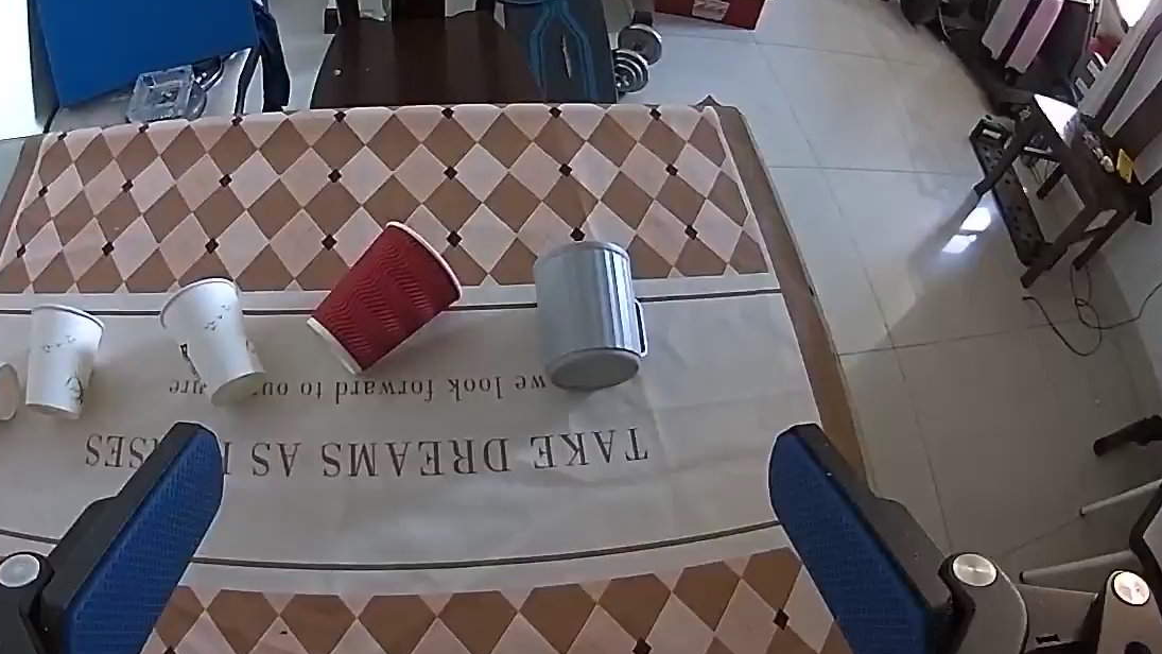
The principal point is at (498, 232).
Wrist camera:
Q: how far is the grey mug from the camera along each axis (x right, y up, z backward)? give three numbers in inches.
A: [2.9, -2.7, -19.9]
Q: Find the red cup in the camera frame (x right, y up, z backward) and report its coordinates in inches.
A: [-3.4, -2.2, -20.4]
